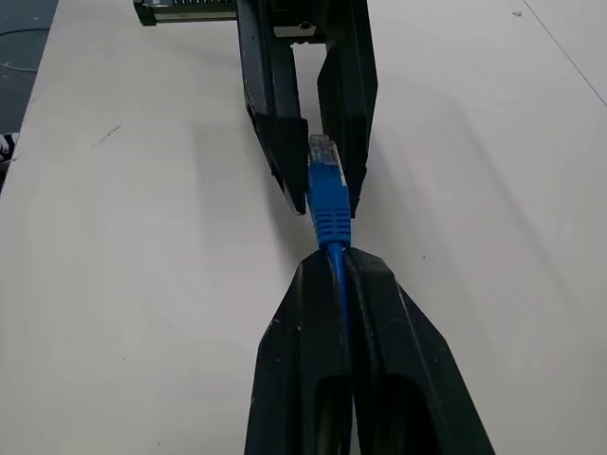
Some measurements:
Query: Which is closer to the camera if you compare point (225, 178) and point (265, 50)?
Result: point (265, 50)
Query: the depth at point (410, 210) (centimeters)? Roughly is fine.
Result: about 20 cm
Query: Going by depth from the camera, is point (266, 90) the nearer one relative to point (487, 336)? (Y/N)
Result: Y
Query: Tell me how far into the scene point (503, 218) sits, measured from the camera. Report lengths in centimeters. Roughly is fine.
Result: about 20 cm
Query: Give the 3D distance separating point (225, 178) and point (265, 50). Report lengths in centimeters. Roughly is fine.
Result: about 8 cm
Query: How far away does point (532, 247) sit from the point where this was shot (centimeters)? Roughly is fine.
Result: about 20 cm
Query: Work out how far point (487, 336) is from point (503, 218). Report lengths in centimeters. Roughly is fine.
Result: about 7 cm
